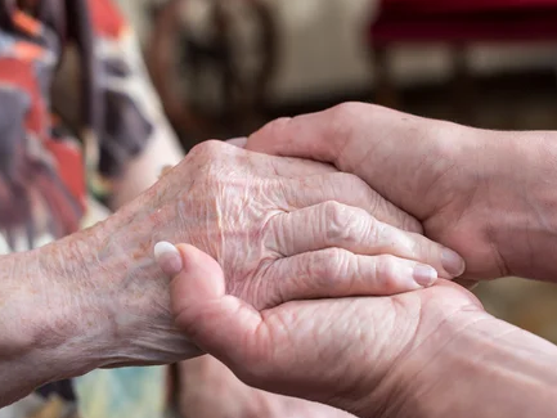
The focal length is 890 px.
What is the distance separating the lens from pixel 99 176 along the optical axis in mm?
1084

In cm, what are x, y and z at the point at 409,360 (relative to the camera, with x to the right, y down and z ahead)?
(10, 11, 65)

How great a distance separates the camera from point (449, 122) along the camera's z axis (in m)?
0.84

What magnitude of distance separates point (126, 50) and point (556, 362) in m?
0.69

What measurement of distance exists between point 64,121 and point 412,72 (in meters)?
2.77

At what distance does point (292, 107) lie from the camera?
3760mm

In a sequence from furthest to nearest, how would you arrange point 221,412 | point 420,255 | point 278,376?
point 221,412
point 420,255
point 278,376

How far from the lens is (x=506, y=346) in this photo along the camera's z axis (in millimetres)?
635

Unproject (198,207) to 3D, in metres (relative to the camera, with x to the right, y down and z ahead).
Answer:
(-0.07, 0.00, 0.77)

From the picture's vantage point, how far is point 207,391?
0.97 metres

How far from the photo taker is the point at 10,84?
96cm

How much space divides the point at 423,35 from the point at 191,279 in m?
2.07

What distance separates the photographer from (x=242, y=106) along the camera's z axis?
3534 mm

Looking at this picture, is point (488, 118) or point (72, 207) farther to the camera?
point (488, 118)

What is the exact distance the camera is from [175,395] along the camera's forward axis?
3.33 feet

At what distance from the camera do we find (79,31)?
1.07 meters

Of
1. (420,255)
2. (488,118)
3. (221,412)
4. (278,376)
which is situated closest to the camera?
(278,376)

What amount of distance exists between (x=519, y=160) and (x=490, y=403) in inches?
11.0

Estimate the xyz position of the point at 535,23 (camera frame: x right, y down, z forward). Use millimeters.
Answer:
(722, -520, 2507)

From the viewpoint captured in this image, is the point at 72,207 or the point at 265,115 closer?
the point at 72,207

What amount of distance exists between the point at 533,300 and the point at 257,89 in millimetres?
1572

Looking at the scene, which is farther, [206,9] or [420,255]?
[206,9]

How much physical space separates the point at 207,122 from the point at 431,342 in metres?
2.98
